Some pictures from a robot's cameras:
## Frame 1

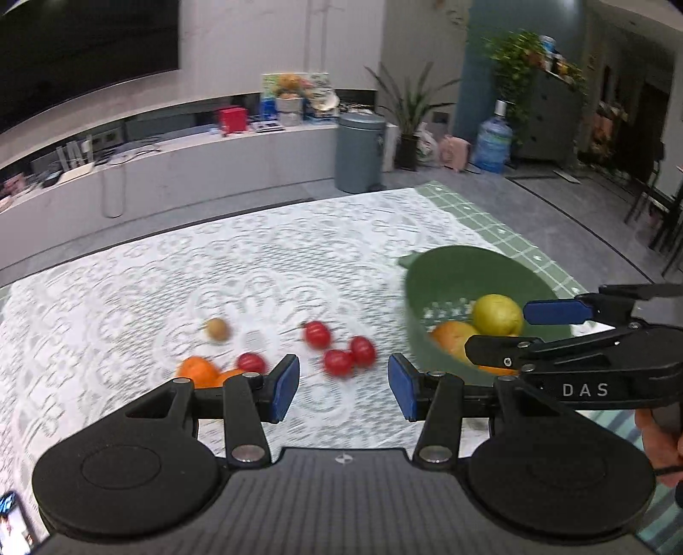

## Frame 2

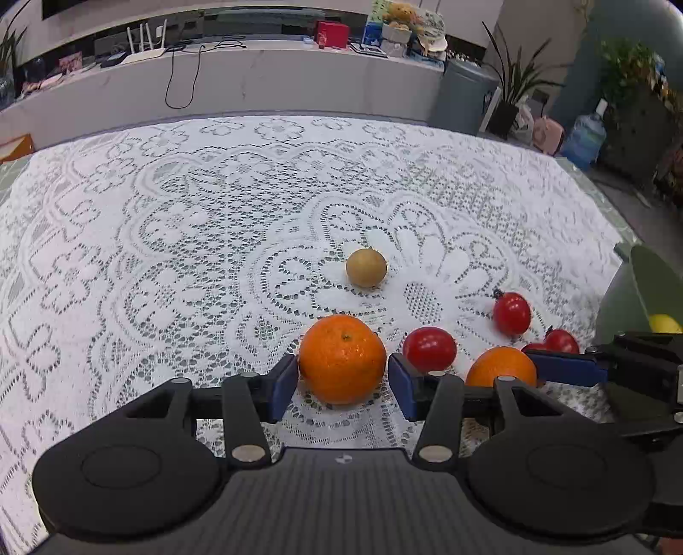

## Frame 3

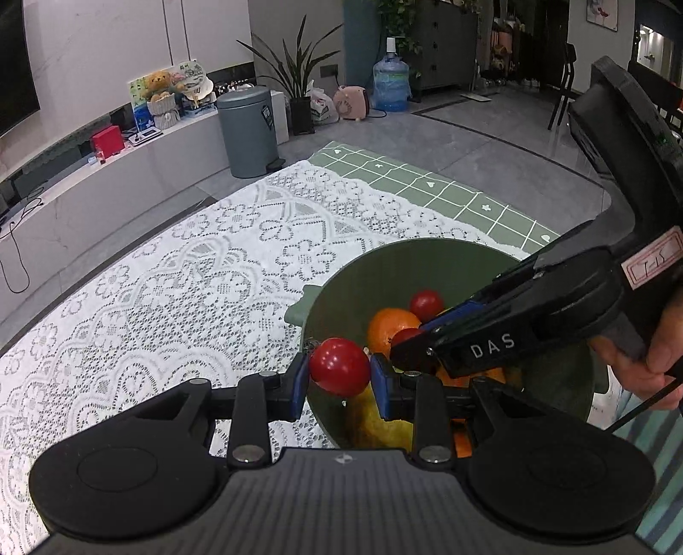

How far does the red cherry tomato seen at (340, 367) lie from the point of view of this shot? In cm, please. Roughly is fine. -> Looks like 14 cm.
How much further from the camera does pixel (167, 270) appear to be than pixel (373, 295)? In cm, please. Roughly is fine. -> Roughly 11 cm.
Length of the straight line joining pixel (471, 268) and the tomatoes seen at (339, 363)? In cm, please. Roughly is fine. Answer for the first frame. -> Approximately 21 cm.
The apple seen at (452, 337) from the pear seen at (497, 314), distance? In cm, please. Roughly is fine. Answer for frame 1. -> Looks like 8 cm.
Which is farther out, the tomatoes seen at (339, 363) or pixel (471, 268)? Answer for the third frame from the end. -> It's pixel (471, 268).
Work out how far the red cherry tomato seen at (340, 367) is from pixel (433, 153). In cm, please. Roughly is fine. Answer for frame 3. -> The distance is about 166 cm.
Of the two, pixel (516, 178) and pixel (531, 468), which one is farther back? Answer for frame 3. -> Pixel (516, 178) is further.
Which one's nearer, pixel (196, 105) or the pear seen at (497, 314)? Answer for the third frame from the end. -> The pear seen at (497, 314), by the look of it.
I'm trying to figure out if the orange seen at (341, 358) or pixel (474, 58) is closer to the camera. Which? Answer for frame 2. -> Pretty sure it's the orange seen at (341, 358).
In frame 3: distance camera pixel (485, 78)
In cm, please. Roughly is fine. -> I'd estimate 304 cm.
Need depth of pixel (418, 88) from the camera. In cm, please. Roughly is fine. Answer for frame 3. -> Estimated at 220 cm.
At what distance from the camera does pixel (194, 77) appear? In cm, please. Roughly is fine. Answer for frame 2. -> Approximately 103 cm.
